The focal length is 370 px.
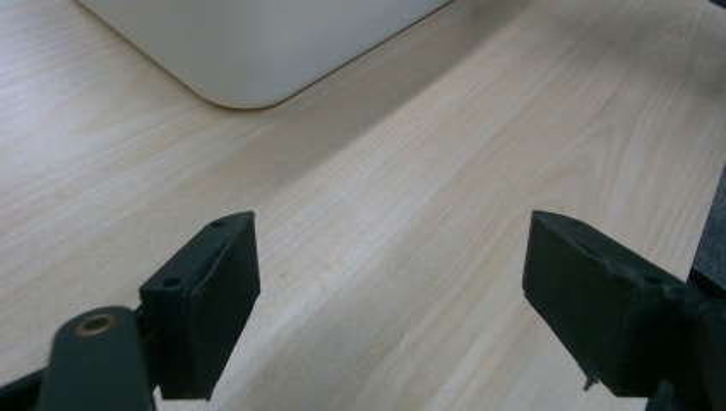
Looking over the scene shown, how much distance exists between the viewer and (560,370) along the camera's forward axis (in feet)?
0.446

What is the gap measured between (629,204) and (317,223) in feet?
0.526

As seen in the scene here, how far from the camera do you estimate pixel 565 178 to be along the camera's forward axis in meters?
0.193

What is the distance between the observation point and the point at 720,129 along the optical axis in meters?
0.240

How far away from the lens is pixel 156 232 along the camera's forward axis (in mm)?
143

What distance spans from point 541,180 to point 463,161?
0.138 feet

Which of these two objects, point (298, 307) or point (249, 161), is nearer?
point (298, 307)

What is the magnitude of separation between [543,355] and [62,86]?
0.244 meters

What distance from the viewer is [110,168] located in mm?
155

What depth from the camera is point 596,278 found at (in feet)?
0.234

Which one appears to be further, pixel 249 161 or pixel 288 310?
pixel 249 161

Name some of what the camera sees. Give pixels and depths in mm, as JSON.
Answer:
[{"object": "tub", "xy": [257, 52], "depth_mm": 155}]

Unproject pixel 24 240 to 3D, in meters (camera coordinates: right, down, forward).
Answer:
(-0.122, 0.013, 0.133)

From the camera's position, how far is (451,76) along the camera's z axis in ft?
0.752

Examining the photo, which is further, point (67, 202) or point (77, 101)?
point (77, 101)

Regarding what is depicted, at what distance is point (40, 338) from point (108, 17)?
16.2cm

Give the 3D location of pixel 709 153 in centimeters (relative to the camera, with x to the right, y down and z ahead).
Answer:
(21.2, -3.1, 22.4)

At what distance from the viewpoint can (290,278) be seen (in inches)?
5.53
